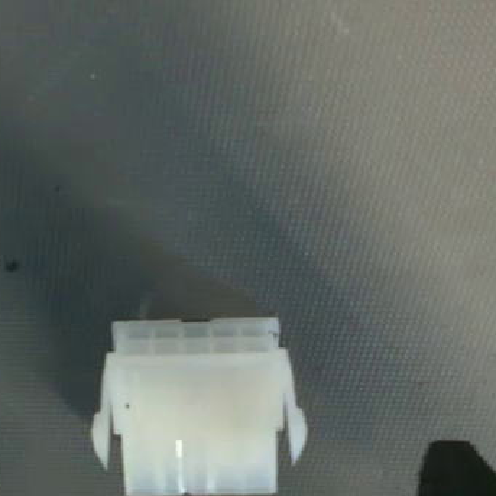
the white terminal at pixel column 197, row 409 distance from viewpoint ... 11.6 cm
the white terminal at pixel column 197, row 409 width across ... 2.7 cm
